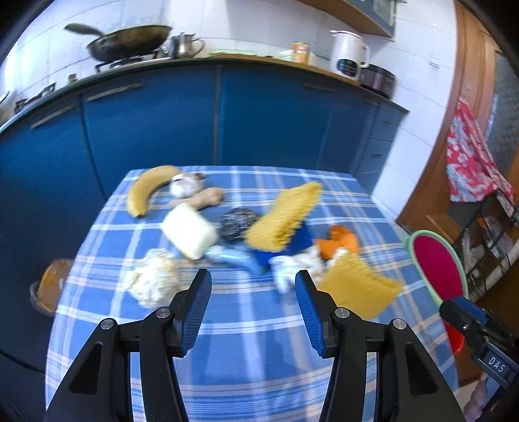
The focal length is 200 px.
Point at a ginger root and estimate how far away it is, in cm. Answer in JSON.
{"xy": [210, 197], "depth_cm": 31.1}
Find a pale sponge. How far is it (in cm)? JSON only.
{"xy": [186, 229], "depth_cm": 24.8}
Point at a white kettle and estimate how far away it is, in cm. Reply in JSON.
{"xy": [352, 63], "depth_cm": 65.9}
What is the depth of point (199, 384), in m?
0.135
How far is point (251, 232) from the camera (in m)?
0.210
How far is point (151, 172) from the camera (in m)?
0.327
